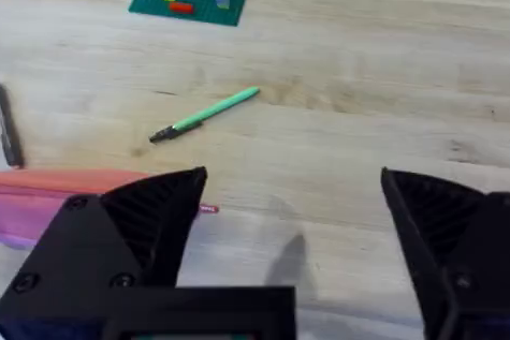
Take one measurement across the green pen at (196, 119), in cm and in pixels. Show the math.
Physical size ≈ 14.7 cm
Endpoints: (151, 142), (259, 89)
Size in the image = √((259 − 151)² + (142 − 89)²) = 120 px
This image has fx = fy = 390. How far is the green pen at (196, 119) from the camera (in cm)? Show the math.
Distance = focal length × physical size ÷ size in the image = 390 × 14.7 ÷ 120 = 47.8 cm
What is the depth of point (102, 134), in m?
0.491
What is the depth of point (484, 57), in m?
0.499
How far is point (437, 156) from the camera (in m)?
0.455
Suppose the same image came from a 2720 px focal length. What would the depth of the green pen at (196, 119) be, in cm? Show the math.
Distance = focal length × physical size ÷ size in the image = 2720 × 14.7 ÷ 120 = 333.2 cm
